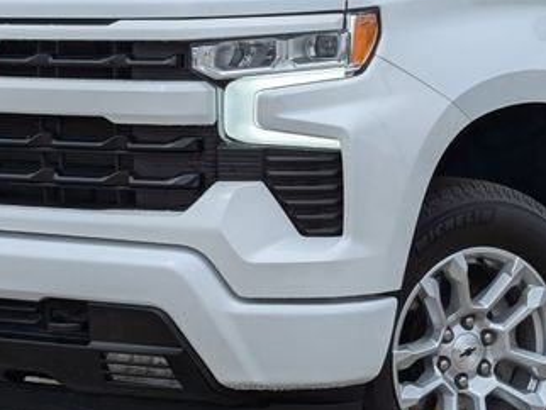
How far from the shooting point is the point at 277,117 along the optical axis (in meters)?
3.47

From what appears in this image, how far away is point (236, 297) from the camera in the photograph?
11.4 ft

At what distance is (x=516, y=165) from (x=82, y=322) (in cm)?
127

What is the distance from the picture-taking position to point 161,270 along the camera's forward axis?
3445 millimetres

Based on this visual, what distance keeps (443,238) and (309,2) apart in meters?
0.65

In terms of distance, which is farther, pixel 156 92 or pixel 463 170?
pixel 463 170

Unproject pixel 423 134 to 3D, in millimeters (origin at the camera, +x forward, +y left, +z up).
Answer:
(3643, -323, 152)

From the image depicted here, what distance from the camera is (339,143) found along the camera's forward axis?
3489mm

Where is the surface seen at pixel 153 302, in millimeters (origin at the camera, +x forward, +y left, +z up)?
(3477, 247, -201)

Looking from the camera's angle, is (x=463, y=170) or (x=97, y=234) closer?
(x=97, y=234)

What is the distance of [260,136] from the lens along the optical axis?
11.4 ft

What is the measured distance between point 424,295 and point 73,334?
808 millimetres

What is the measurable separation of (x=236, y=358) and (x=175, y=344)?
130 mm

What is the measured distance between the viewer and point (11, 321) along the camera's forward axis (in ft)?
11.9

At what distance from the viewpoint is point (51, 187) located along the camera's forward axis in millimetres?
3579

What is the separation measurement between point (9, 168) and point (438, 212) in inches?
37.9

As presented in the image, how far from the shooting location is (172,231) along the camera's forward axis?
3.46 meters

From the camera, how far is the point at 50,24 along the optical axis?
3.54 meters

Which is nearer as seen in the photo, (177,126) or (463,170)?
(177,126)

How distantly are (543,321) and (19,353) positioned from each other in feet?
4.21

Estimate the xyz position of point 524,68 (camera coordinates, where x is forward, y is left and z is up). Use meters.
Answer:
(3.92, -0.58, 0.32)
